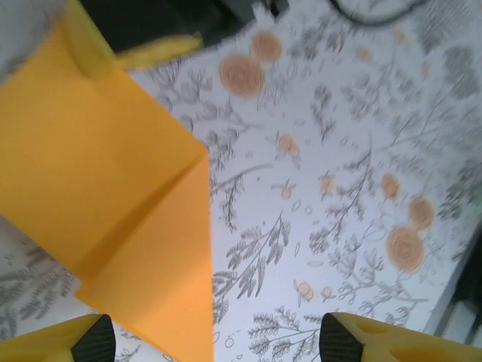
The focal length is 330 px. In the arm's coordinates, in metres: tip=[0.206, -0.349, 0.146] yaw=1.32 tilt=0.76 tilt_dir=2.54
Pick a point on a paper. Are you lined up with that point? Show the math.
Paper: at (105, 180)
Where the gripper would land if it went straight down: (166, 313)
Error right in the picture ≈ -0.034 m
Error up in the picture ≈ 0.069 m
Picture right, in the arm's axes = (cos(yaw), sin(yaw)) = (cos(1.32), sin(1.32)) = (0.248, 0.969)
Picture up, in the arm's axes = (-sin(yaw), cos(yaw)) = (-0.969, 0.248)
Move = error right × picture right + error up × picture up = -0.034 × (0.248, 0.969) + 0.069 × (-0.969, 0.248) = (-0.075, -0.016) m
Target = tip + move = (0.206, -0.349) + (-0.075, -0.016) = (0.131, -0.365) m
Length of the move = √((-0.075)² + (-0.016)²) = 0.077 m
Lined up (within 0.02 m)? 0.077 ≥ 0.02, so no
